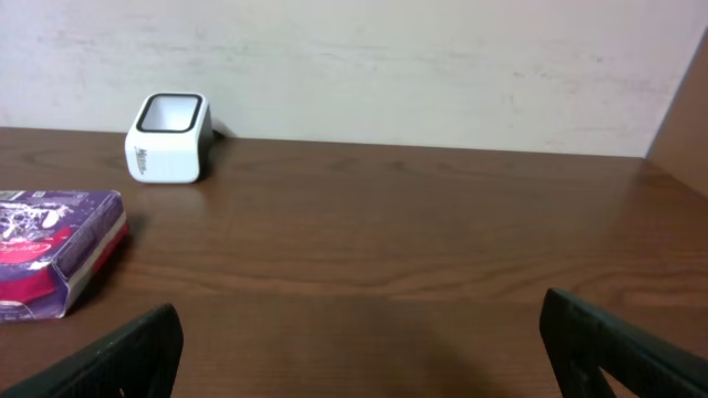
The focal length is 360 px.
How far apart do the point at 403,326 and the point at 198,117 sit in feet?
1.21

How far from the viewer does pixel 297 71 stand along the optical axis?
0.55 metres

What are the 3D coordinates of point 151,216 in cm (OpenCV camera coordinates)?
(-22.7, 2.1, 40.6)

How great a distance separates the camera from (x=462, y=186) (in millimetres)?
507

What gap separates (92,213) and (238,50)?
33.0 centimetres

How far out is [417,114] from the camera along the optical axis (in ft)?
1.94

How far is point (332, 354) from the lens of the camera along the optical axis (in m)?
0.27

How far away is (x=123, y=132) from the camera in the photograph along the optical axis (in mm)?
599

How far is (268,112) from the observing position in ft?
1.92

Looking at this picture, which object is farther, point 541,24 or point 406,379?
point 541,24

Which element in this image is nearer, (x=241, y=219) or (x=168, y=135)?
(x=241, y=219)

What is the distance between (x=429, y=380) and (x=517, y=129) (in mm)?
486

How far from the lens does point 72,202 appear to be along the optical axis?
31.9cm

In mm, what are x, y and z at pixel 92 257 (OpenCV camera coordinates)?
(-220, 51, 302)

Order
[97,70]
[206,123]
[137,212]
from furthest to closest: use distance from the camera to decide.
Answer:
[97,70]
[206,123]
[137,212]

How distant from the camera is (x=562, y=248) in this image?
399 millimetres

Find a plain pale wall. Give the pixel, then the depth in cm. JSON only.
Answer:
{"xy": [387, 66], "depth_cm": 55.3}

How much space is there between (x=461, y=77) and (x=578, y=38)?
0.18 metres
